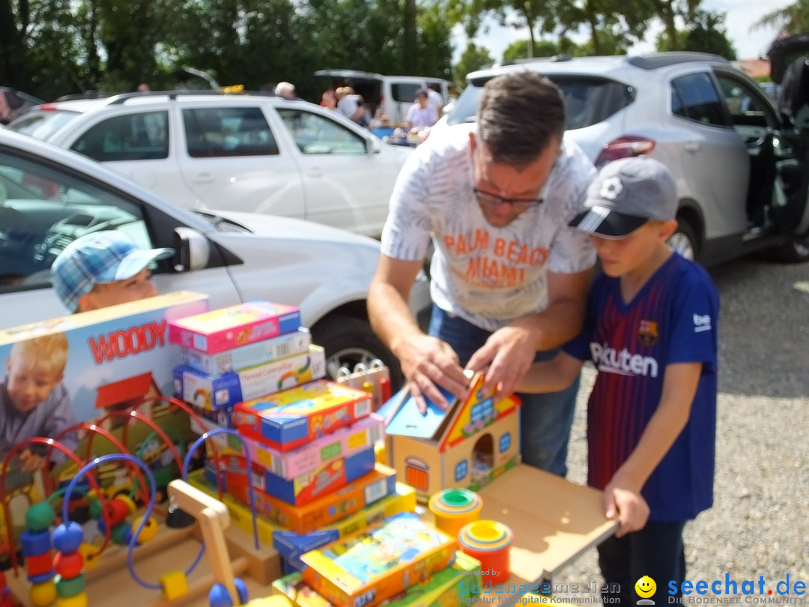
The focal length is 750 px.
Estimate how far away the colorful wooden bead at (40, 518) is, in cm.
139.4
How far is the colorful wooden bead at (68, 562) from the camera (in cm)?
133.3
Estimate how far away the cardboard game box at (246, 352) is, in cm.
167.5
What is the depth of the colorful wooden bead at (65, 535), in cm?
131.8
